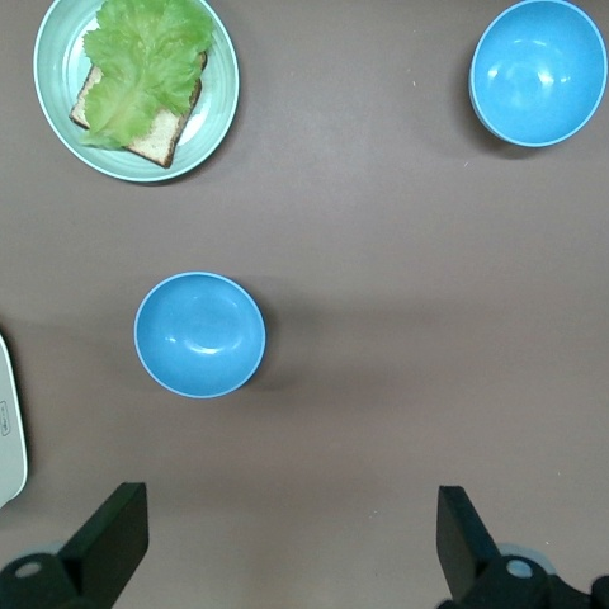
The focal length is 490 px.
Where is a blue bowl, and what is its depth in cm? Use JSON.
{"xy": [538, 75], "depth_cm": 50.8}
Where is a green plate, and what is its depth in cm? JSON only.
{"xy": [61, 62], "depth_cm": 48.5}
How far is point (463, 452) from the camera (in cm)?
60.1
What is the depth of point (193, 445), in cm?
58.6
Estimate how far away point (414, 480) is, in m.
0.606
